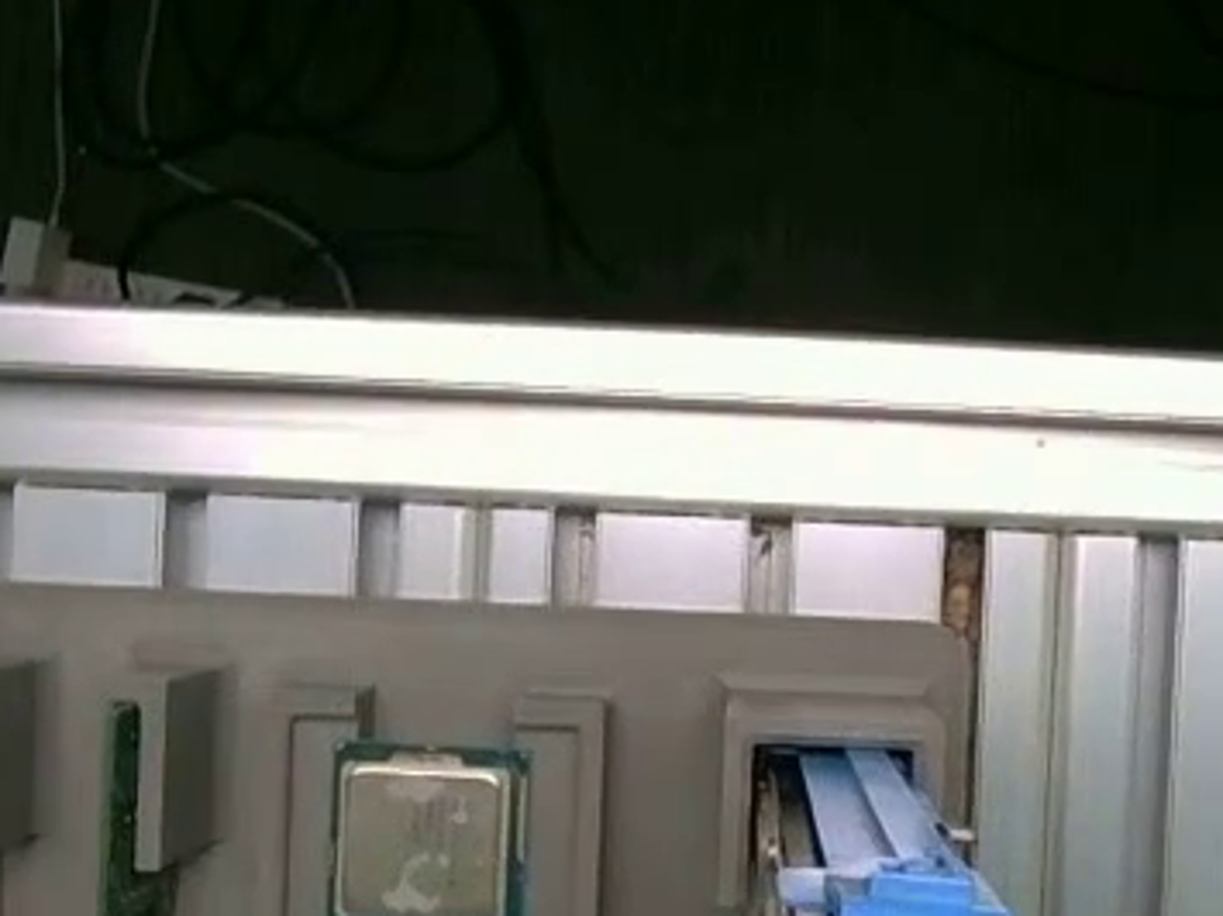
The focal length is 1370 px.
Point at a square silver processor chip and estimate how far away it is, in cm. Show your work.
Pixel: (425, 814)
Opposite edges: (335, 838), (513, 849)
Apparent size = √((513 − 335)² + (849 − 838)²) = 178 px
Actual size ≈ 3.4 cm
Depth = focal length × actual size ÷ apparent size = 1370 × 3.4 ÷ 178 = 26.2 cm
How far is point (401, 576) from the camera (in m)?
0.278
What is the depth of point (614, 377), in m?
0.279
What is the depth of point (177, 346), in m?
0.276
